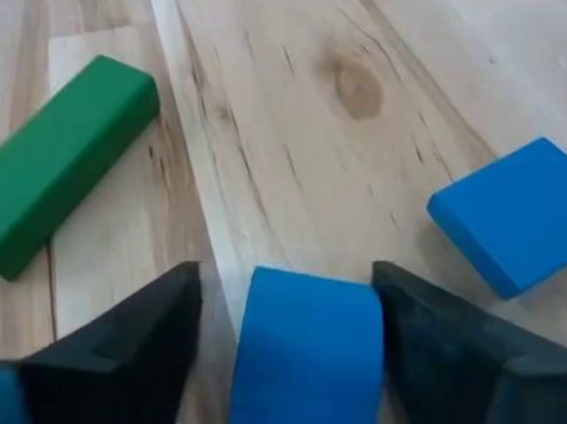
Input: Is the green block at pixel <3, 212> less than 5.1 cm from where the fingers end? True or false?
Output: False
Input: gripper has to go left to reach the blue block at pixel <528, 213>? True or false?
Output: False
